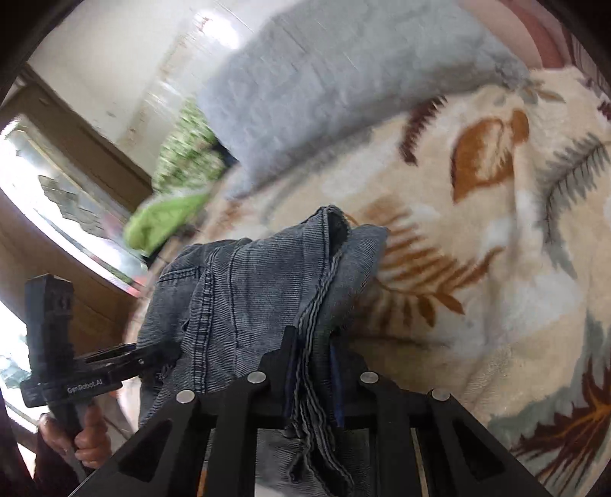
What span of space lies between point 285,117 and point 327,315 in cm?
36.1

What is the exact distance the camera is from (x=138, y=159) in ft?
3.023

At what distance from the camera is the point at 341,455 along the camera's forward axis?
85 mm

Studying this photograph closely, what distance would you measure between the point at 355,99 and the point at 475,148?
0.194 metres

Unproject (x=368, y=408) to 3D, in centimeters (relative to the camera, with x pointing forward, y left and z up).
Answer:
(6.7, -2.0, -4.6)

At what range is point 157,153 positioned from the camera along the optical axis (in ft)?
3.149

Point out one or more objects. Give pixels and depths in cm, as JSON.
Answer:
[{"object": "faded grey-blue denim pants", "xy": [244, 291], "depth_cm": 15.3}]

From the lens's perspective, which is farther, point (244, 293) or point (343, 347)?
point (244, 293)

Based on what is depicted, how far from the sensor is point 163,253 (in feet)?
1.913

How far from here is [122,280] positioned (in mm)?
853

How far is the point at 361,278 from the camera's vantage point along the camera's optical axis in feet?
0.424

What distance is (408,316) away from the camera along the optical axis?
0.152m

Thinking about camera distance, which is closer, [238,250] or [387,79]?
[238,250]

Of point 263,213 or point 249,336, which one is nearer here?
point 249,336

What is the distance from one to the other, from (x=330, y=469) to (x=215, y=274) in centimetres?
15.5

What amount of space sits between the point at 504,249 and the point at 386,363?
0.377 feet

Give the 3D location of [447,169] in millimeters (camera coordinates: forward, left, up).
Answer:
(198, -144, 103)

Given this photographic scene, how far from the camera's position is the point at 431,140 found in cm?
23.2
